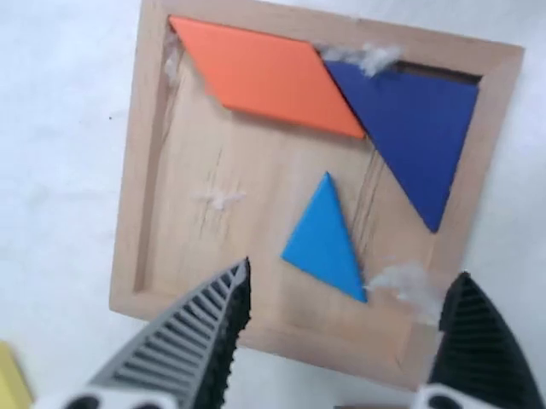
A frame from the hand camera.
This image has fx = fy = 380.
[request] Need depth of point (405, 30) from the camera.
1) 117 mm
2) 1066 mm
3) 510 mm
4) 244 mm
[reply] 1
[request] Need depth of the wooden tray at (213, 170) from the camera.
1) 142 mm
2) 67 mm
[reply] 1
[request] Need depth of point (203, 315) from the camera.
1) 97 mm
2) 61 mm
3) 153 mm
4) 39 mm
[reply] 1
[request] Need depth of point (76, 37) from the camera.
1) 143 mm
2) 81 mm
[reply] 1
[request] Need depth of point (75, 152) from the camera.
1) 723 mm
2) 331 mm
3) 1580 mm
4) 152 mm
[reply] 4
